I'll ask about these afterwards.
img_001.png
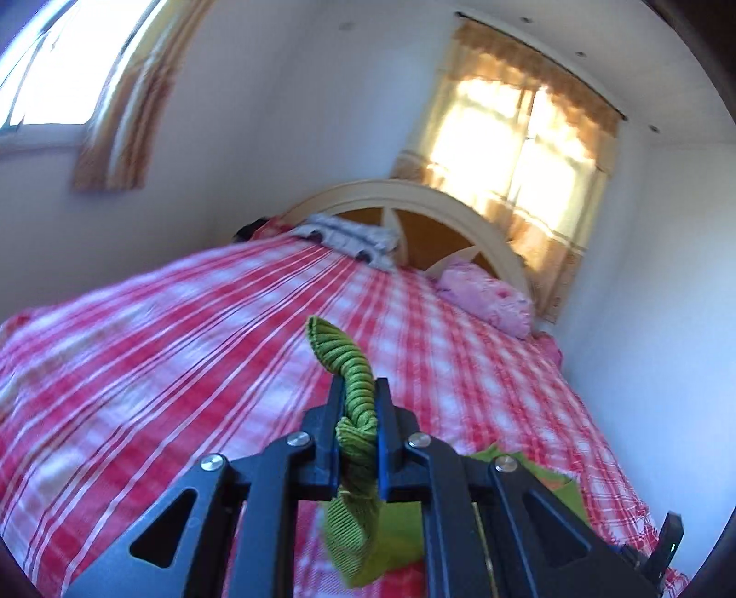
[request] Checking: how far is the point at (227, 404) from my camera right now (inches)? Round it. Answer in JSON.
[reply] {"estimate_in": 14}
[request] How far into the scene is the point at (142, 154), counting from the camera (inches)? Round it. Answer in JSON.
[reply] {"estimate_in": 31}
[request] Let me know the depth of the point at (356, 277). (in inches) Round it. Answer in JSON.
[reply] {"estimate_in": 45}
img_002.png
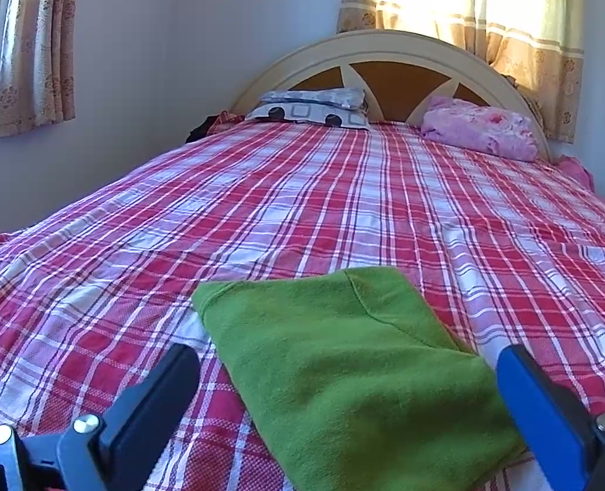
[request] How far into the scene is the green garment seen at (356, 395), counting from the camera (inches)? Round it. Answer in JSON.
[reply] {"estimate_in": 9}
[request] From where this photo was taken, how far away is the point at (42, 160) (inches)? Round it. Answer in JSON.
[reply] {"estimate_in": 45}
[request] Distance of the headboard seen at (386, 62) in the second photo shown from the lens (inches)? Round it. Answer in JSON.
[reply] {"estimate_in": 68}
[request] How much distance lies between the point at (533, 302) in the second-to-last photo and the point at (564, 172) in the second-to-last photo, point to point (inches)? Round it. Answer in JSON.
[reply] {"estimate_in": 39}
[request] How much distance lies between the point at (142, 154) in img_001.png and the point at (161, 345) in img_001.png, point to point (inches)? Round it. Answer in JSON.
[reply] {"estimate_in": 41}
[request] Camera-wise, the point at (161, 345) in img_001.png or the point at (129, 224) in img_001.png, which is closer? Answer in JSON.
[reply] {"estimate": "point at (161, 345) in img_001.png"}
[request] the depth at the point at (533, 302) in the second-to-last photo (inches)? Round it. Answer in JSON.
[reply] {"estimate_in": 68}
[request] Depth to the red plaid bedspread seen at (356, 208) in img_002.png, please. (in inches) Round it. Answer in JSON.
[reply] {"estimate_in": 26}
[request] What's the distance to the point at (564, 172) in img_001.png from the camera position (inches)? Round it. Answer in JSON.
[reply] {"estimate_in": 55}
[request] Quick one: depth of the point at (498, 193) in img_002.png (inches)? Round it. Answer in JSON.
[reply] {"estimate_in": 33}
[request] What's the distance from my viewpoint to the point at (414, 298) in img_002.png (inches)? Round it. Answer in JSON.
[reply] {"estimate_in": 13}
